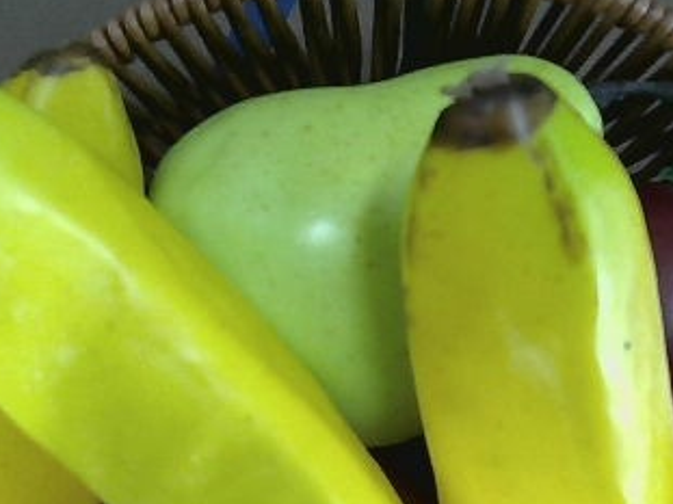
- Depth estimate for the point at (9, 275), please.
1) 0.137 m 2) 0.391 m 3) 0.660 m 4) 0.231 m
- 1
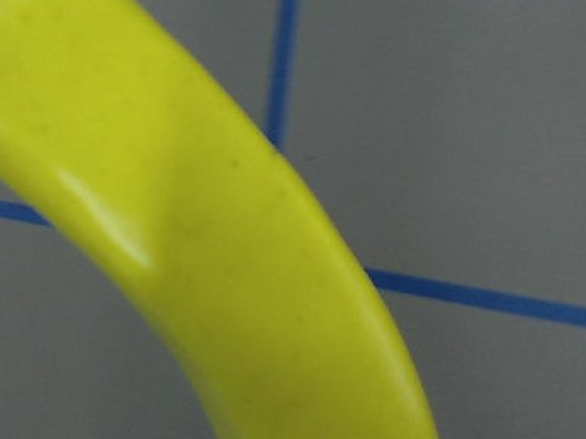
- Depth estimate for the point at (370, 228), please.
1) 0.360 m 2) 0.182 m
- 1
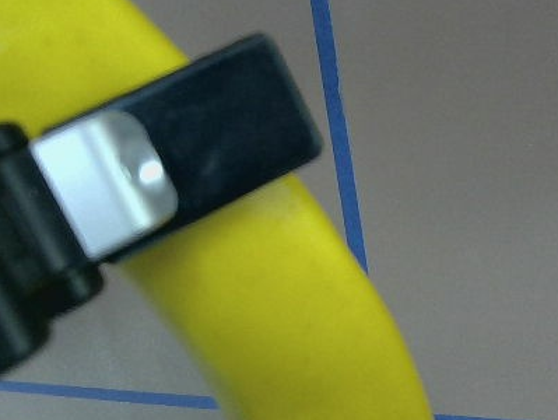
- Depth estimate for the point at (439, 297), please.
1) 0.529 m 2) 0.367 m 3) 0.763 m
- 2
